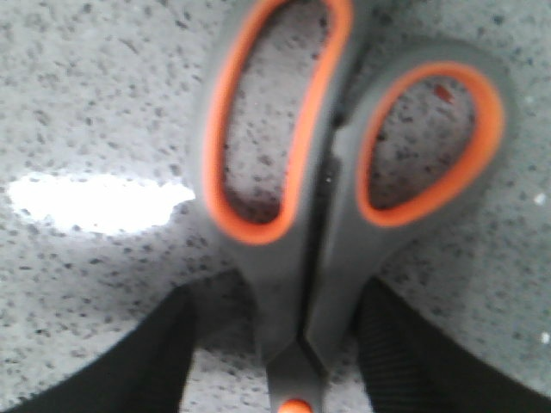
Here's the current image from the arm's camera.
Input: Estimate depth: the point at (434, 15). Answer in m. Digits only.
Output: 0.090
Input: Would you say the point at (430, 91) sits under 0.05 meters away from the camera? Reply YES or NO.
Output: NO
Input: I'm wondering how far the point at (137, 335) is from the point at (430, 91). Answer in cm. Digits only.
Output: 8.1
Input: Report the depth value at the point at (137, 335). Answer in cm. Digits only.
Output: 8.5
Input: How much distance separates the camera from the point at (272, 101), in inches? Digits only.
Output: 3.6
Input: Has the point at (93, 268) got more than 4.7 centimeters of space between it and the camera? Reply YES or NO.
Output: YES
